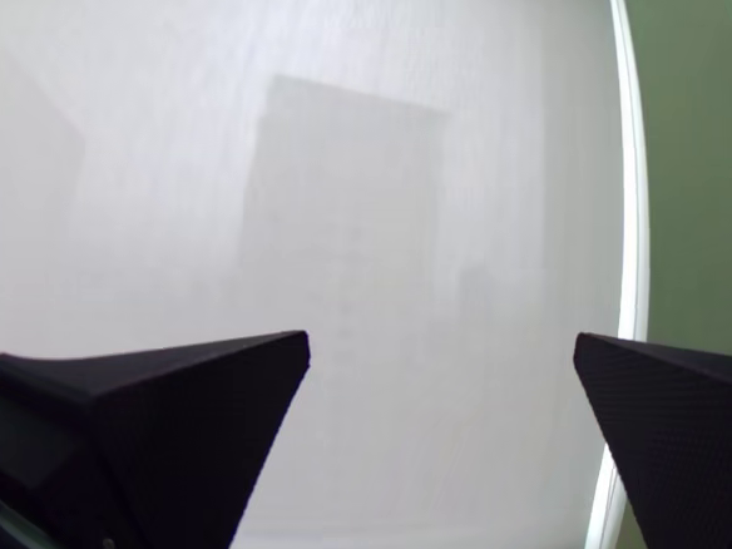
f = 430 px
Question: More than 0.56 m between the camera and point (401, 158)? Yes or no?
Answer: no

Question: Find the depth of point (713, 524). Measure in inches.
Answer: 1.7 in

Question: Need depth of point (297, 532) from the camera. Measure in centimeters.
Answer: 40.6 cm

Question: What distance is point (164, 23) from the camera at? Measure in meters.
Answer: 0.382 m

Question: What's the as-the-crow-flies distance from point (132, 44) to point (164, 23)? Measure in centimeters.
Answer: 4.4 cm

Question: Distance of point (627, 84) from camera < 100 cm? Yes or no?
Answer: yes

